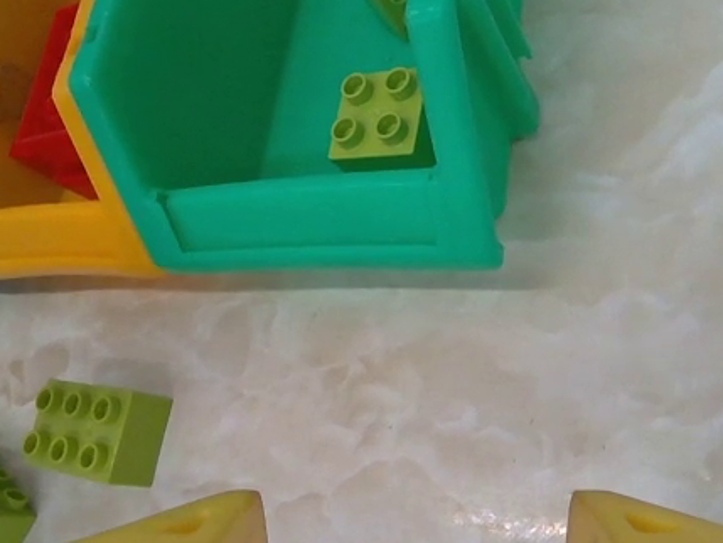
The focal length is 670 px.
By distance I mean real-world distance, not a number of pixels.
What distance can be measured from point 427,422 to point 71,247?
147 mm

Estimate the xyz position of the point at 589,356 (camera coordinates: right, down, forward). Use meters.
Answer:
(0.062, 0.023, 0.177)

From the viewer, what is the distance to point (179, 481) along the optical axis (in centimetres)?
23.6

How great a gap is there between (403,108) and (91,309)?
166 mm

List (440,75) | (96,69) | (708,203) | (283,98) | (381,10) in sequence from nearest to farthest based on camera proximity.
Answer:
1. (440,75)
2. (708,203)
3. (96,69)
4. (381,10)
5. (283,98)

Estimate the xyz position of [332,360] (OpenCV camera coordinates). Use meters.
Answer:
(-0.009, 0.029, 0.220)

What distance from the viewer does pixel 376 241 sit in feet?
0.604

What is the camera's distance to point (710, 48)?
0.614ft

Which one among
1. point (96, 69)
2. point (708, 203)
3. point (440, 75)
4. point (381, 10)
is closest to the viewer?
point (440, 75)

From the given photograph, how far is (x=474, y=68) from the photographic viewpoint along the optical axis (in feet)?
0.533

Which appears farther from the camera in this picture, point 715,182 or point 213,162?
point 213,162

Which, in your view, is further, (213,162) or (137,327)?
(137,327)

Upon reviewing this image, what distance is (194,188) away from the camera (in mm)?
228

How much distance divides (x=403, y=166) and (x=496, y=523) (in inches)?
4.29

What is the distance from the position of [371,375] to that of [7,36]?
0.229 m

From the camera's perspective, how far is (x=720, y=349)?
6.31 inches

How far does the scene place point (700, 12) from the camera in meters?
0.193

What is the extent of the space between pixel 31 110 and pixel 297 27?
0.359ft

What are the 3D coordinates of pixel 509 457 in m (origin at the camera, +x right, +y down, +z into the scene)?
(0.041, 0.051, 0.179)

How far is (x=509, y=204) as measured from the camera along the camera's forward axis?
0.672 ft

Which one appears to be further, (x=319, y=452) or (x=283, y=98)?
(x=283, y=98)

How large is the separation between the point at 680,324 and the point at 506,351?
1.89 inches

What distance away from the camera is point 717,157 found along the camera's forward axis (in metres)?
0.176
